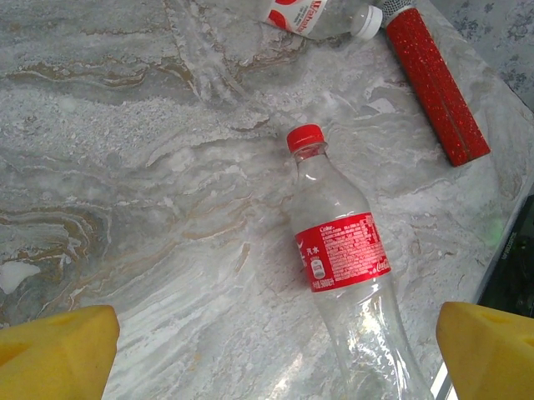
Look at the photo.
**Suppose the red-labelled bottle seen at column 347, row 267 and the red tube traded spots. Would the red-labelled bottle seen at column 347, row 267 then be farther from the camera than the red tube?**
Yes.

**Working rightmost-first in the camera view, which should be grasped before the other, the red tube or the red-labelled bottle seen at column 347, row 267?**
The red tube.

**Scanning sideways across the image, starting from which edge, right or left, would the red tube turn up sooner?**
Right.

